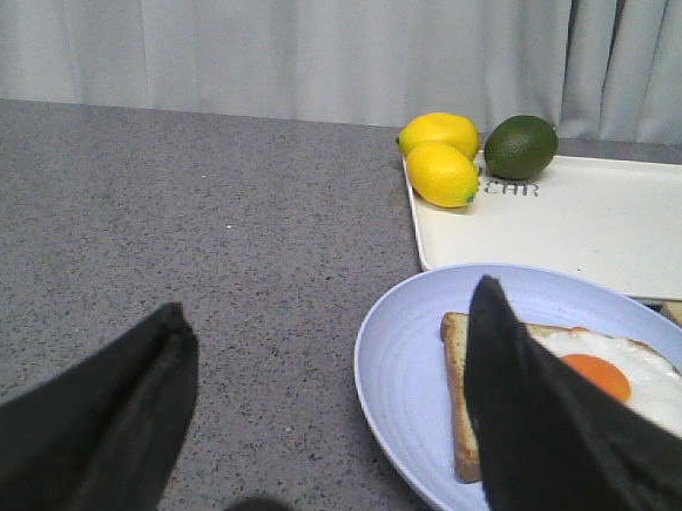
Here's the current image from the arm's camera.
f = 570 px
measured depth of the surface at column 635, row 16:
66.7 cm.
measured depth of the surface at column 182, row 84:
70.3 cm.
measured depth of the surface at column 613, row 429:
7.5 cm.
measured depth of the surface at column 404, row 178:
61.1 cm.
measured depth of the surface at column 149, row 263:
44.9 cm.
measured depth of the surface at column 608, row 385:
32.2 cm.
